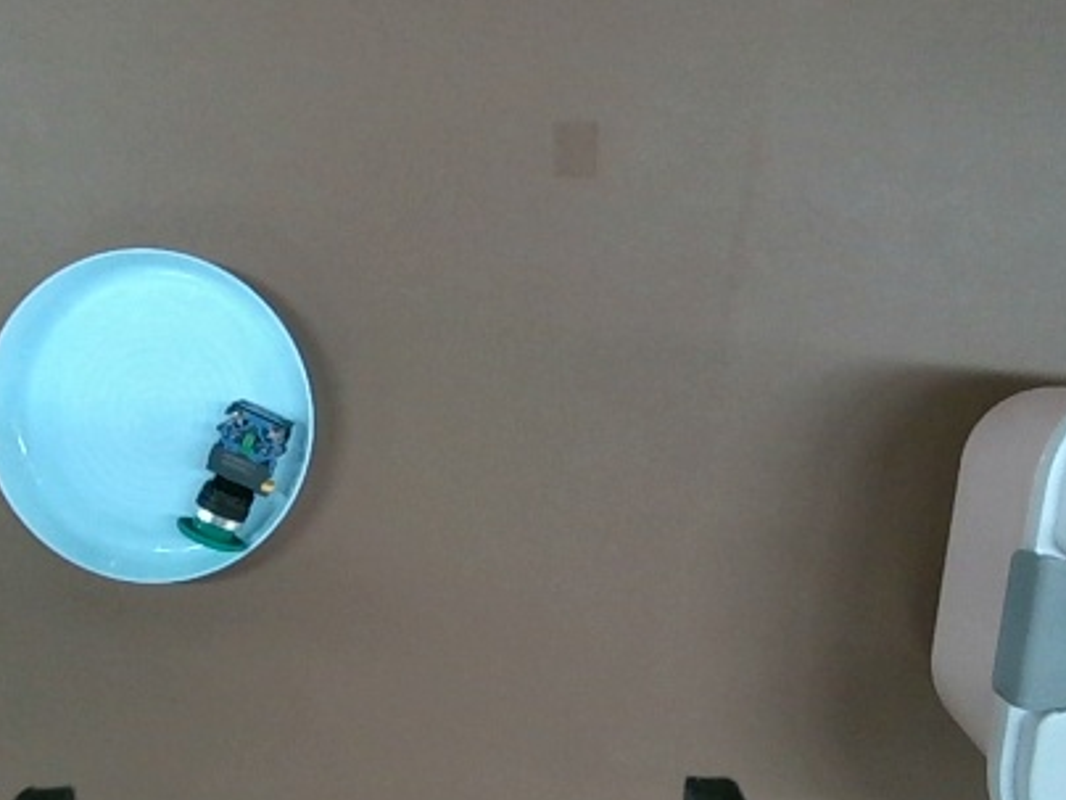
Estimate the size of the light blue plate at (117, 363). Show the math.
Real size ~ 18.5 cm
Edges: (27, 297), (264, 534)
Size in the image = sqrt((264 - 27)**2 + (534 - 297)**2) = 335 px
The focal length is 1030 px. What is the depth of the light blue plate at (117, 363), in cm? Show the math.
Distance from the camera = focal length * real size / size in the image = 1030 * 18.5 / 335 = 56.9 cm
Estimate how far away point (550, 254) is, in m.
0.560
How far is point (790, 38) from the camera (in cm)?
54.1
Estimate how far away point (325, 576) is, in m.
0.585
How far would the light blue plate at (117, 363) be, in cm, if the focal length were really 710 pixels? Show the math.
Distance from the camera = focal length * real size / size in the image = 710 * 18.5 / 335 = 39.2 cm
